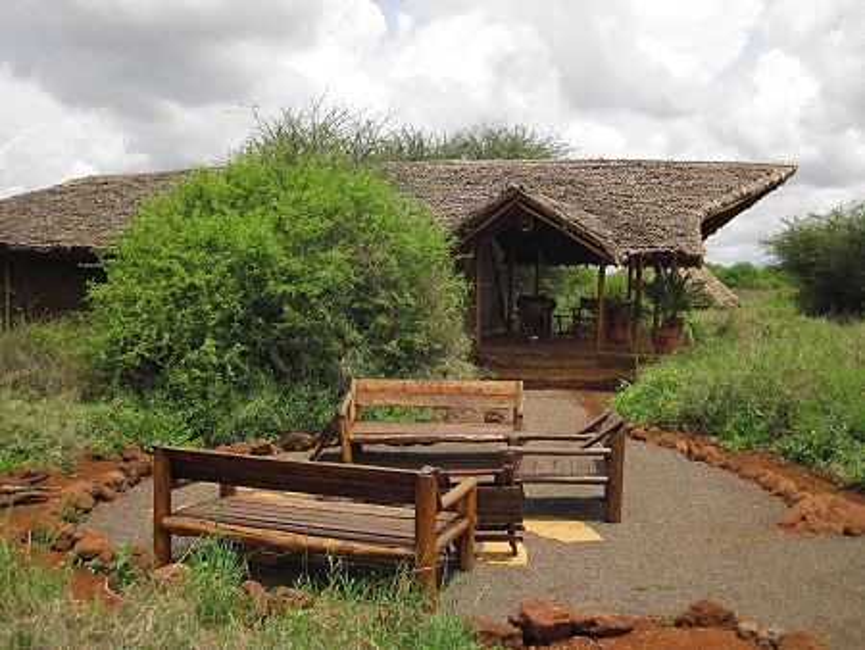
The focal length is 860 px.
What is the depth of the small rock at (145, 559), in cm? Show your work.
Edges: (134, 545), (150, 572)
Actual size ≈ 20.5 cm
Size in pixels = √((150 - 134)² + (572 - 545)²) = 31 px
Depth = focal length · actual size / size in pixels = 860 · 20.5 / 31 = 568.7 cm
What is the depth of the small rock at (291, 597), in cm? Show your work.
Edges: (267, 600), (314, 600)
Actual size ≈ 25.8 cm
Size in pixels = 314 - 267 = 47 px
Depth = focal length · actual size / size in pixels = 860 · 25.8 / 47 = 472.1 cm
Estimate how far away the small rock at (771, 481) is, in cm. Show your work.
Edges: (760, 474), (778, 486)
Actual size ≈ 21.2 cm
Size in pixels = √((778 - 760)² + (486 - 474)²) = 22 px
Depth = focal length · actual size / size in pixels = 860 · 21.2 / 22 = 828.7 cm
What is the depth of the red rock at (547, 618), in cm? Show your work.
Edges: (508, 620), (577, 620)
Actual size ≈ 37.7 cm
Size in pixels = 577 - 508 = 69 px
Depth = focal length · actual size / size in pixels = 860 · 37.7 / 69 = 469.9 cm
